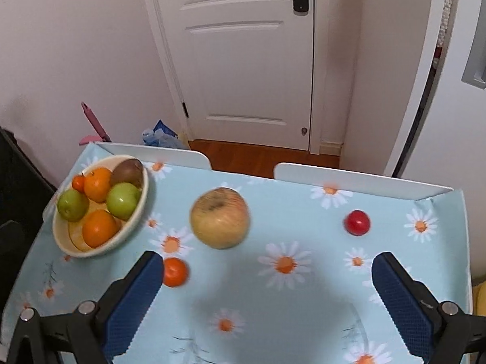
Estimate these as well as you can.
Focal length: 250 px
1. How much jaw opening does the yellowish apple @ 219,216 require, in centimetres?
My estimate is 6.7 centimetres.
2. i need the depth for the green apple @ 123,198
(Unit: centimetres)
29.8 centimetres from the camera.
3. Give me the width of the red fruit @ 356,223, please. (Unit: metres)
It measures about 0.031 metres.
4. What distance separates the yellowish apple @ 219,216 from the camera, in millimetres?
It's about 259 millimetres away.
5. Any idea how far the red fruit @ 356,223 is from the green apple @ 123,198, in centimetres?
It's about 30.6 centimetres.
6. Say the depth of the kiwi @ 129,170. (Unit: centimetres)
I'd say 32.2 centimetres.
